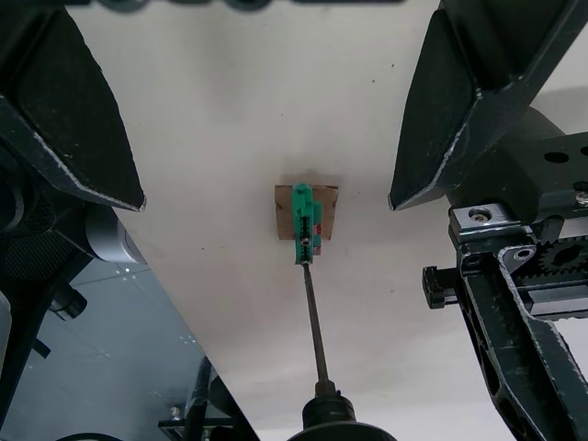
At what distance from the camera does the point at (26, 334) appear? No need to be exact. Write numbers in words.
forty-eight centimetres
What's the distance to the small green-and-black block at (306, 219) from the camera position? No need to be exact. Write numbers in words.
sixteen centimetres
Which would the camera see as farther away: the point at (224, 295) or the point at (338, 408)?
the point at (224, 295)
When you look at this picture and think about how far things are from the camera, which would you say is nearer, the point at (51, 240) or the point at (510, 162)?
the point at (510, 162)
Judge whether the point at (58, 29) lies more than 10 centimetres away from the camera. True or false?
false
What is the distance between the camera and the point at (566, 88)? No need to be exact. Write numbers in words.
thirteen centimetres
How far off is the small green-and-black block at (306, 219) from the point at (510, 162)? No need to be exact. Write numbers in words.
eight centimetres
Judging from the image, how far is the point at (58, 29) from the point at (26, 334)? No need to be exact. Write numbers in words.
fifty-five centimetres
